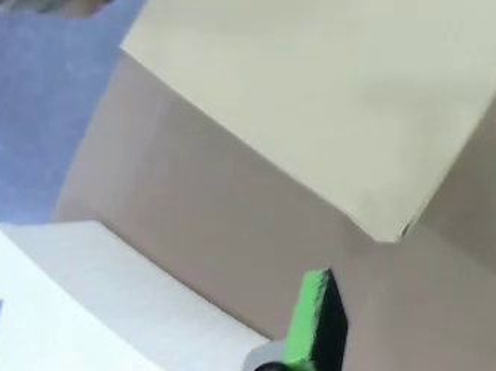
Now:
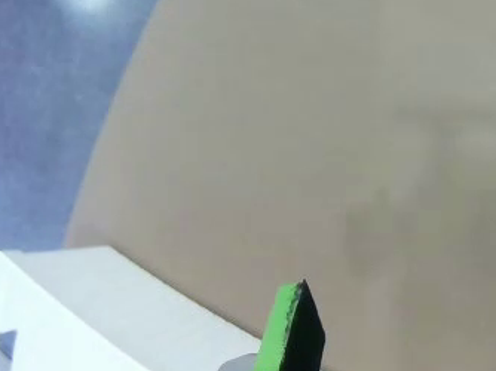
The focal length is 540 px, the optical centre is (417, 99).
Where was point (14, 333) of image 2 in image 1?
[0, 302]
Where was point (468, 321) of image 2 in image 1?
[445, 318]
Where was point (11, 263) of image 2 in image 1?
[3, 236]
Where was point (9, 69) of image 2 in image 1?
[4, 32]
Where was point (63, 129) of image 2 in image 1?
[53, 96]
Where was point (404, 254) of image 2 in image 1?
[387, 250]
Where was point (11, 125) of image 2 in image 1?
[2, 88]
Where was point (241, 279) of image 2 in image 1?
[227, 263]
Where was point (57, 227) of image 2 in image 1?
[41, 193]
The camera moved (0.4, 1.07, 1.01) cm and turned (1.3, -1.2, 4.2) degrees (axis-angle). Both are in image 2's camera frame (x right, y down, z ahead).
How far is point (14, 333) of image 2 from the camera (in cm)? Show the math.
In image 1: (0, 302)
Lens distortion: too large to triangulate
Estimated depth ≈ 33.1 cm
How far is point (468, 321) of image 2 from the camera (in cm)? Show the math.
In image 1: (445, 318)
Lens distortion: too large to triangulate
Estimated depth ≈ 39.2 cm
